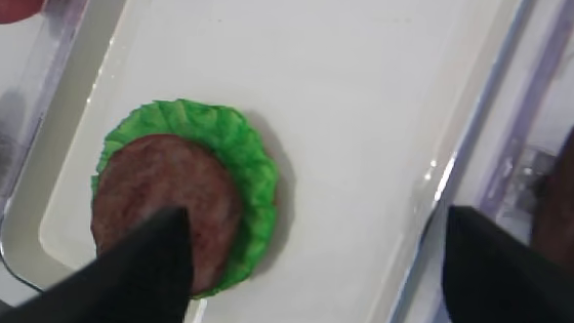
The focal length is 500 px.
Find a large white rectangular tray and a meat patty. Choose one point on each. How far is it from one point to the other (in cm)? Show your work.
Large white rectangular tray: at (349, 24), depth ≈ 30.4 cm
Meat patty: at (159, 171), depth ≈ 27.7 cm
Difference across the image ≈ 13.8 cm
Depth difference = 30.4 - 27.7 = 2.7 cm
Distance = √(difference across the image² + depth difference²) = √(13.8² + 2.7²) = 14.1 cm
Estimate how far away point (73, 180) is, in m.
0.349
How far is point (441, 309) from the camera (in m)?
0.287
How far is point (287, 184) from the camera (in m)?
0.310
